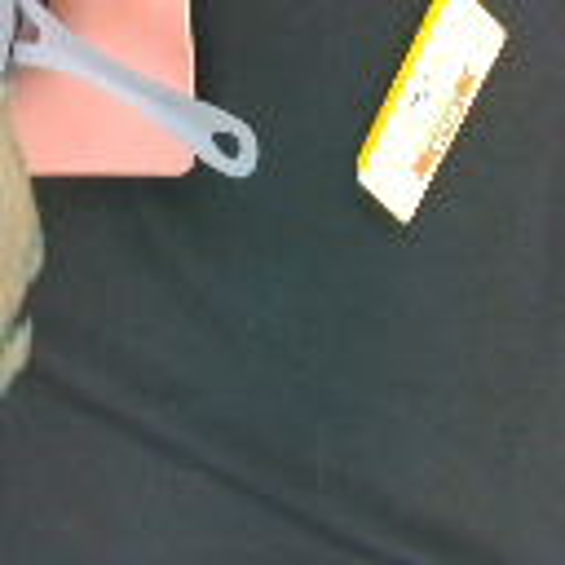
- Distance of the grey handle near <156, 112> from the lens? Measure in inches. Reply in plain English.
- I'd estimate 8.1 inches.
- In this image, is the point at <483, 324> over 6 inches away from the camera?
- yes
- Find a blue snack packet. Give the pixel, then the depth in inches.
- I don't see the blue snack packet anywhere in the frame.
- What's the range from the camera to the point at <59, 324>? Measure in inches. Reply in plain English.
- 12.4 inches, roughly.
